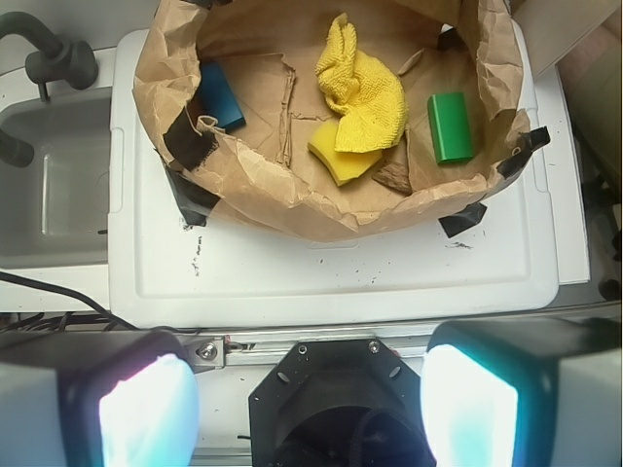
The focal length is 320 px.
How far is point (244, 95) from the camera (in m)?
0.298
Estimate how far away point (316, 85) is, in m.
0.300
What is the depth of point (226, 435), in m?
0.296
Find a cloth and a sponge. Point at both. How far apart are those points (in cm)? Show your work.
Cloth: pixel (360, 88), depth: about 28.2 cm
Sponge: pixel (347, 165), depth: about 26.8 cm
Difference across the image: about 7.5 cm
Depth difference = 28.2 - 26.8 = 1.4 cm
Total distance = sqrt(difference across the image^2 + depth difference^2) = sqrt(7.5^2 + 1.4^2) = 7.6 cm
